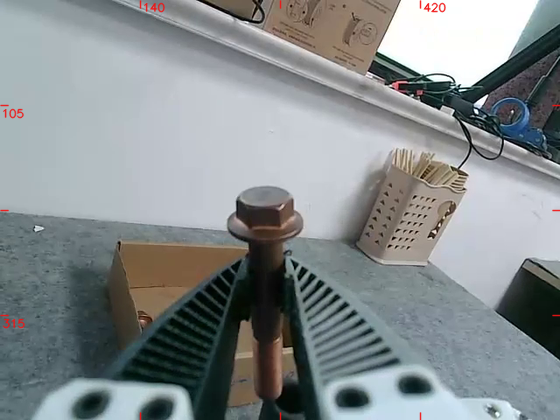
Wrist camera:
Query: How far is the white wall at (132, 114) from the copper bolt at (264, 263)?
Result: It's about 38.3 centimeters.
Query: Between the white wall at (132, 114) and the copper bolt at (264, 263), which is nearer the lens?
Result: Closer: the copper bolt
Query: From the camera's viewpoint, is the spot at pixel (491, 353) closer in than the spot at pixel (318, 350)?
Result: No.
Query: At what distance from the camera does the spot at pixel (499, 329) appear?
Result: Looks like 66.0 centimeters.
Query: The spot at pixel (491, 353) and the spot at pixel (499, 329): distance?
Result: That's roughly 11.7 centimeters.
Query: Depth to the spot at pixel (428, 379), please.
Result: I'd say 7.7 centimeters.
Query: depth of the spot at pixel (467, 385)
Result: 46.5 centimeters, roughly.
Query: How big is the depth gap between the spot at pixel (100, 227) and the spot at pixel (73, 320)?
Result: Looks like 14.9 centimeters.
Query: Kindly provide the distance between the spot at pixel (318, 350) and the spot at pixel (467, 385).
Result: About 46.5 centimeters apart.
